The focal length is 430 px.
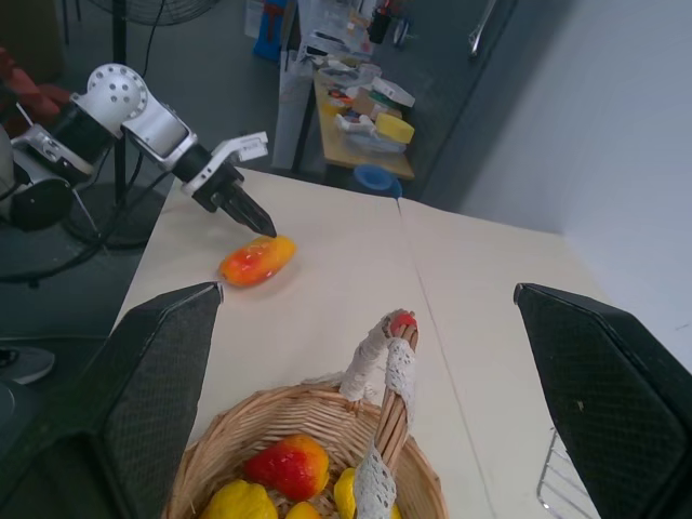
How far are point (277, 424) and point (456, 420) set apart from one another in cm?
22.5

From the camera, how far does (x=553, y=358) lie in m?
0.087

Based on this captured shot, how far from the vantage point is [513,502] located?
0.406 metres

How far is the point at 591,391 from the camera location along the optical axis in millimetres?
73

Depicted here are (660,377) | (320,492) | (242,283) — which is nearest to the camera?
(660,377)

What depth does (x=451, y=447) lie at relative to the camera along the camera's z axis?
17.02 inches

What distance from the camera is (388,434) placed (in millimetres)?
177

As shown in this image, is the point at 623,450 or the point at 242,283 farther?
the point at 242,283

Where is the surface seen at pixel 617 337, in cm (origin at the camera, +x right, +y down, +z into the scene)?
(4.5, 1.3, 6.9)

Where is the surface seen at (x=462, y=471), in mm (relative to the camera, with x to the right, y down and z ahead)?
(119, 209, 413)

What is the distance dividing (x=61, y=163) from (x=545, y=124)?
3.396ft

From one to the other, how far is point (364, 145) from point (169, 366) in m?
1.150

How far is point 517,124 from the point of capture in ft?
3.806

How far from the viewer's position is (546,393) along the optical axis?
9.0cm

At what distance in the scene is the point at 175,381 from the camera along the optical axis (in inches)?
2.91

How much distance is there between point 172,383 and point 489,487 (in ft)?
1.407

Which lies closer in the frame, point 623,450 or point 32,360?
point 623,450

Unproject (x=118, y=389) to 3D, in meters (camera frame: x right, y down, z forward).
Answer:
(-0.030, 0.018, 0.058)

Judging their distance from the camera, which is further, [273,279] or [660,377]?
[273,279]

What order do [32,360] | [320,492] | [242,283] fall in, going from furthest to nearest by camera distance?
[32,360] > [242,283] > [320,492]

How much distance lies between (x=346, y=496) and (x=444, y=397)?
203 millimetres

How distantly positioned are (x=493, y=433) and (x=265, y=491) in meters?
0.280

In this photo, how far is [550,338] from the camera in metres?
0.088
